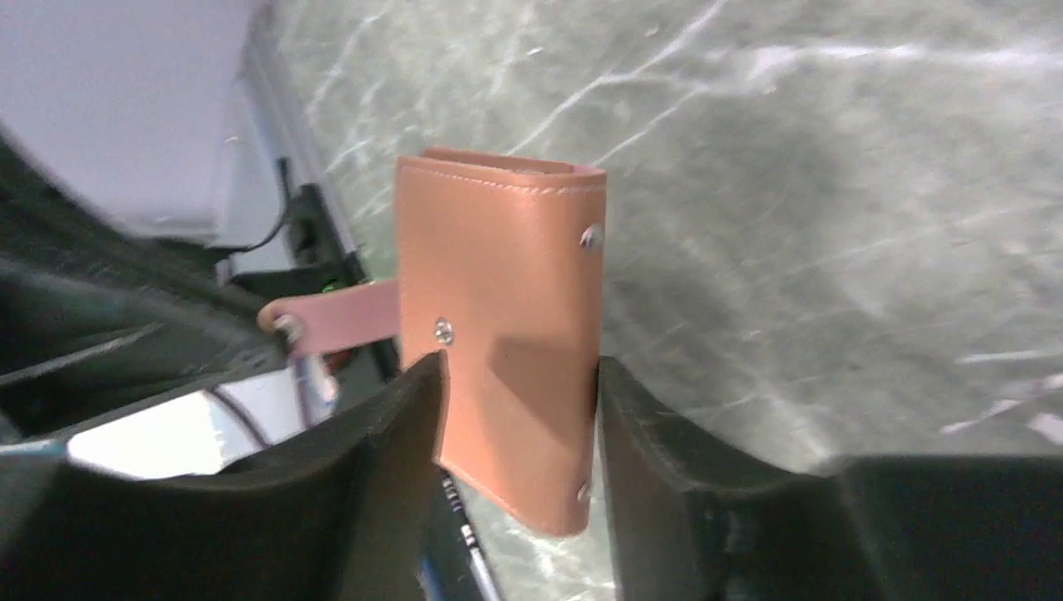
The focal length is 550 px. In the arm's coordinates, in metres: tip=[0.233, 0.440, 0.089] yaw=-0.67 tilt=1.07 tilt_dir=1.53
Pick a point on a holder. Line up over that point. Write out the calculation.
Holder: pixel (508, 301)
Where the gripper would land: (520, 366)
Offset right in the image ≈ 0.003 m
Offset up in the image ≈ 0.019 m
Image right, in the arm's axes = (cos(yaw), sin(yaw)) = (cos(-0.67), sin(-0.67)) = (0.784, -0.621)
Image up, in the arm's axes = (-sin(yaw), cos(yaw)) = (0.621, 0.784)
Move = offset right × image right + offset up × image up = 0.003 × (0.784, -0.621) + 0.019 × (0.621, 0.784) = (0.014, 0.013) m
Goal = tip + move = (0.233, 0.440) + (0.014, 0.013) = (0.247, 0.453) m
Distance to move = √(0.014² + 0.013²) = 0.019 m
Lined up before the move (within 0.02 m)? 0.019 < 0.02, so yes
